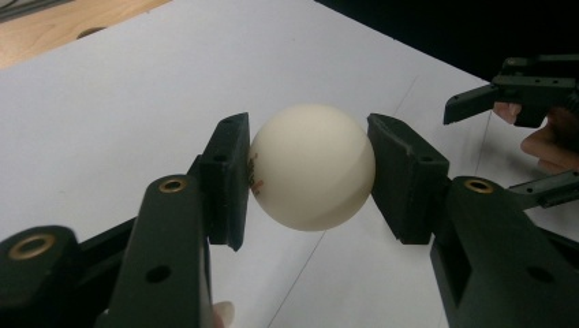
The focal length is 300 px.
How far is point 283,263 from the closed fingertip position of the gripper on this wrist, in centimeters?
11.4

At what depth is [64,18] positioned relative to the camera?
13.53 inches

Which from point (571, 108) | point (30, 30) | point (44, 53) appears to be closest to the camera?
point (571, 108)

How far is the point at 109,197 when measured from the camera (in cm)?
20.1

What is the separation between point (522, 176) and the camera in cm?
29.0

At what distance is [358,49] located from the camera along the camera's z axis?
15.05 inches

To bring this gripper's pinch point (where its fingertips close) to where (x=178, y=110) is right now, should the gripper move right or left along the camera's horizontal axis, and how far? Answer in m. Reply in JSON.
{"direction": "left", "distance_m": 0.102}

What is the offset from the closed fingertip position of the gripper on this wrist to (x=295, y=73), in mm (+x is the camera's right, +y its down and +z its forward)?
(2, -95, 218)

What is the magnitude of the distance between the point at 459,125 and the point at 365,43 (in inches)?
6.48

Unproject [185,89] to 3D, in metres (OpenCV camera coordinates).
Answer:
(-0.098, -0.070, 0.278)

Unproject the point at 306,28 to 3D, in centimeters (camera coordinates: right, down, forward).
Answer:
(2.3, -18.0, 39.1)

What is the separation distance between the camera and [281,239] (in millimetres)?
206

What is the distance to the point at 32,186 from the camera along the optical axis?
0.642 ft

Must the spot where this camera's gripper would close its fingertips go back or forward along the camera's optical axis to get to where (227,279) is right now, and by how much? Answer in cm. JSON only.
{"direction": "forward", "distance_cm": 7.6}

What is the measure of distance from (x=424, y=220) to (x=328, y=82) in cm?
26.5

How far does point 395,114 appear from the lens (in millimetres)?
315

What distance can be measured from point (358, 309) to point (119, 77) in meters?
0.277

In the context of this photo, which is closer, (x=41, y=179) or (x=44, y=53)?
(x=41, y=179)

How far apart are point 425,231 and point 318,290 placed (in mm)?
124

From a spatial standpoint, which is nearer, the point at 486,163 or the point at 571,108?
the point at 571,108

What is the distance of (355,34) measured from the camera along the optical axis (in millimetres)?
405

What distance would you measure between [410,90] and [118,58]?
1.032 ft

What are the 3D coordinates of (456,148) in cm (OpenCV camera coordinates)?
(17.0, -1.6, 30.0)

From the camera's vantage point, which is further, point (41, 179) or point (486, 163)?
point (486, 163)

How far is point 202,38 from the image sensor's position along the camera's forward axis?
33.2cm

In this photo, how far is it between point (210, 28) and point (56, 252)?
0.345m

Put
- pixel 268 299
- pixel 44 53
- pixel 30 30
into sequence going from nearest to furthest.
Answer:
1. pixel 268 299
2. pixel 44 53
3. pixel 30 30
